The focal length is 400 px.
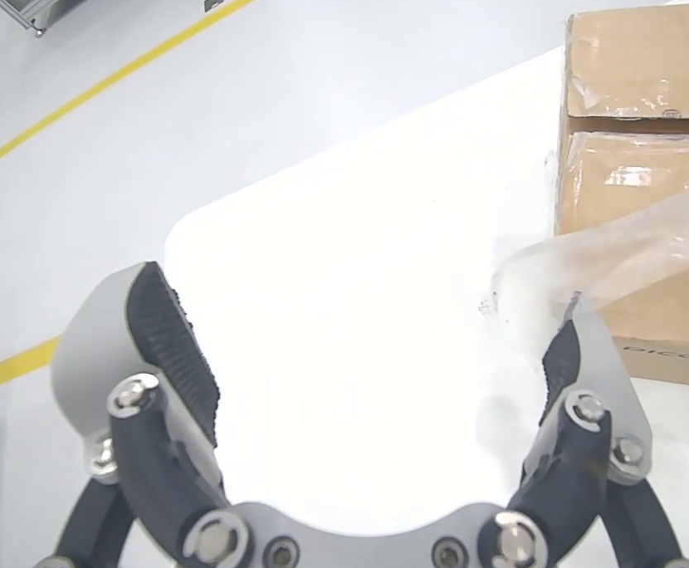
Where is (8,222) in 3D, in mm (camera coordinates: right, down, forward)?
(-1683, -305, 2002)

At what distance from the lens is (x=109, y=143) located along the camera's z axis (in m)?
1.895

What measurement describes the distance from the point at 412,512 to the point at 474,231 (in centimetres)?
28.8

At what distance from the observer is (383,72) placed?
1409mm

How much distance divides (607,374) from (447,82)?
1.408 metres

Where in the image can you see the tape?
(685, 218)

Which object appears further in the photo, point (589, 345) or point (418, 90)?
point (418, 90)

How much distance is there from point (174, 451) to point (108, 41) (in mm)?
2960

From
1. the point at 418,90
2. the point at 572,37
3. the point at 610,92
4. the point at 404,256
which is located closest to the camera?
the point at 610,92

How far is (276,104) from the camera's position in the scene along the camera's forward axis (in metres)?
1.557

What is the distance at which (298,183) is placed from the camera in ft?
1.797

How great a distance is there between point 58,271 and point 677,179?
2056 millimetres

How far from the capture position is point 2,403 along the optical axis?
5.123 feet

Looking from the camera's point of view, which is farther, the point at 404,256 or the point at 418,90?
the point at 418,90

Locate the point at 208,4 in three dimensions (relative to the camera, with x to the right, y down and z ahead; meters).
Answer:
(-0.706, -1.445, 2.019)

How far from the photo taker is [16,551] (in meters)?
1.296

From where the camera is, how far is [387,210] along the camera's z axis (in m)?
0.479

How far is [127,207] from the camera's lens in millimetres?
1681
